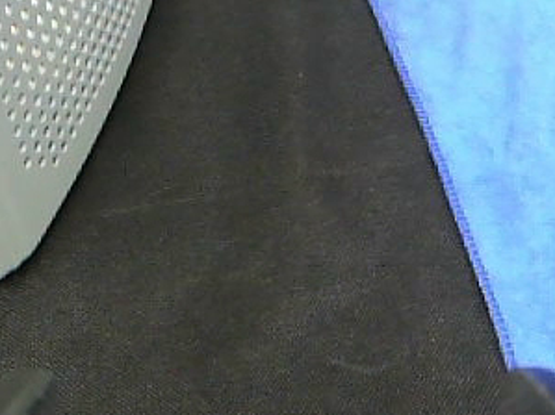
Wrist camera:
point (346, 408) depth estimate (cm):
39
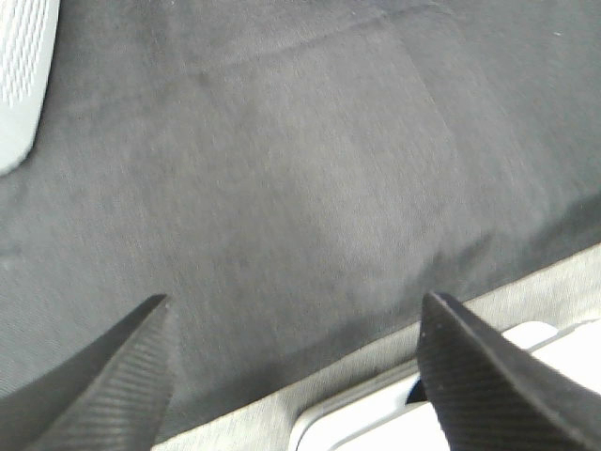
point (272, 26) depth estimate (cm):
45
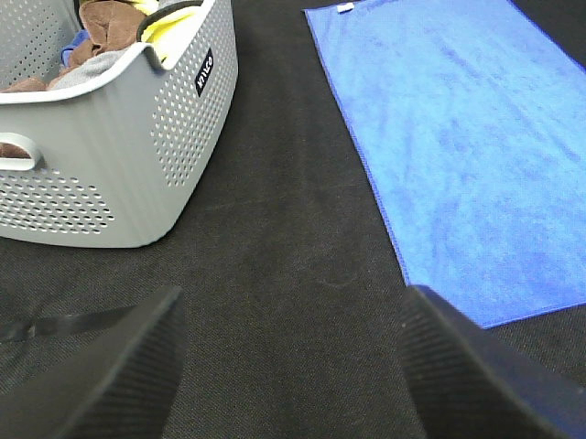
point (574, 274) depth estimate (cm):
41
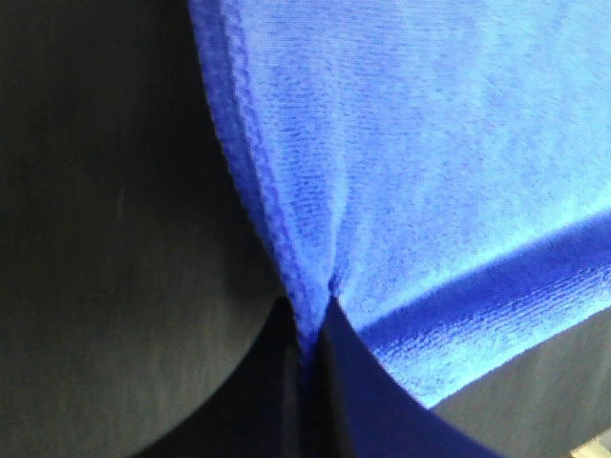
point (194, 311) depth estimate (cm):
13
